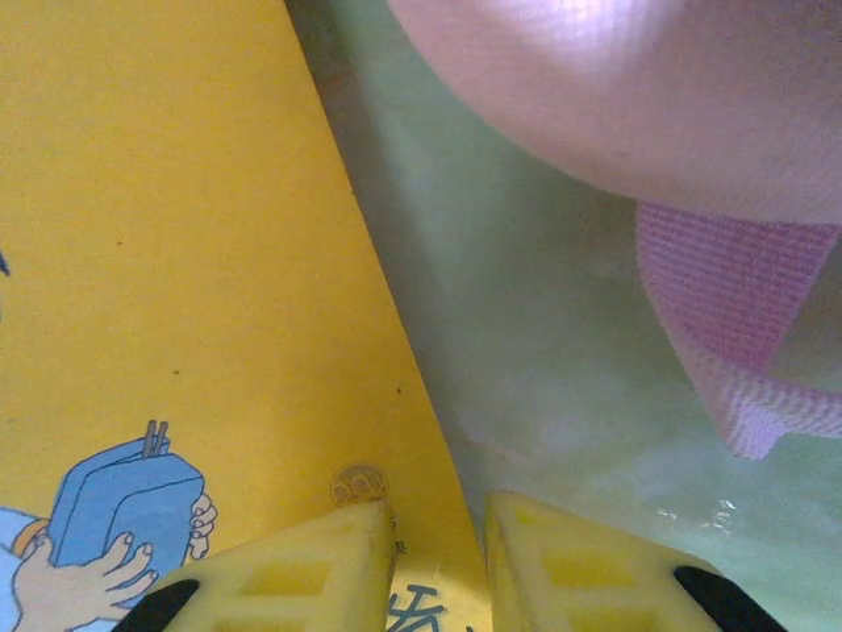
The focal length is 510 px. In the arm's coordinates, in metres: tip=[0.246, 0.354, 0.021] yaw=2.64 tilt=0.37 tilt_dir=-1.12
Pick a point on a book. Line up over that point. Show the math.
Book: pixel (212, 387)
Where the gripper would land: (434, 517)
Gap right in the image ≈ -0.032 m
Gap up in the image ≈ 0.028 m
Image right, in the arm's axes = (cos(yaw), sin(yaw)) = (cos(2.64), sin(2.64)) = (-0.877, 0.481)
Image up, in the arm's axes = (-sin(yaw), cos(yaw)) = (-0.481, -0.877)
Move = gap right × image right + gap up × image up = -0.032 × (-0.877, 0.481) + 0.028 × (-0.481, -0.877) = (0.015, -0.040) m
Target = tip + move = (0.246, 0.354) + (0.015, -0.040) = (0.261, 0.314) m
Length of the move = √(0.015² + (-0.040)²) = 0.043 m
Lined up already (within 0.02 m)? 0.043 ≥ 0.02, so no
